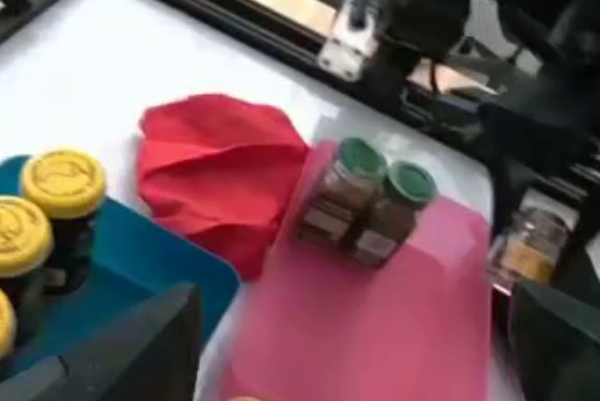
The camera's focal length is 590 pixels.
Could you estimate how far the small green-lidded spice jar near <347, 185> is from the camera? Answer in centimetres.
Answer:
Maybe 47.7 centimetres.
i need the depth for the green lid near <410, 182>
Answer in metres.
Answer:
Around 0.481 metres.
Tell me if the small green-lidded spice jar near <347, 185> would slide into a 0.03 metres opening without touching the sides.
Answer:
No
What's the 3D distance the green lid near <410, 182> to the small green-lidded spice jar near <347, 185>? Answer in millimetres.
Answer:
Best guess: 52 millimetres.
